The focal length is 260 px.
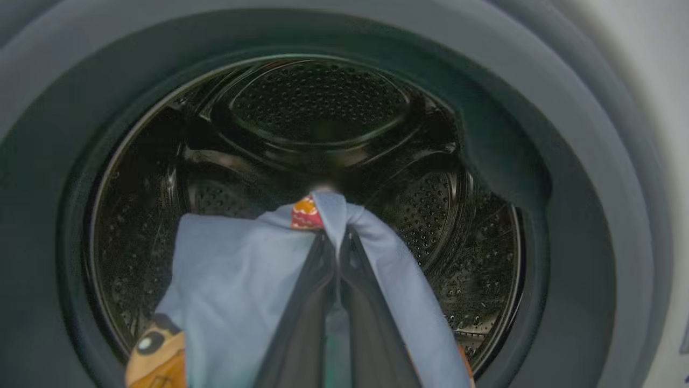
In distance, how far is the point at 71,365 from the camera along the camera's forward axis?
0.470 ft

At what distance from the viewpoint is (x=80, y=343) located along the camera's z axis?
0.156 meters

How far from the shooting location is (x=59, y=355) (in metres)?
0.136
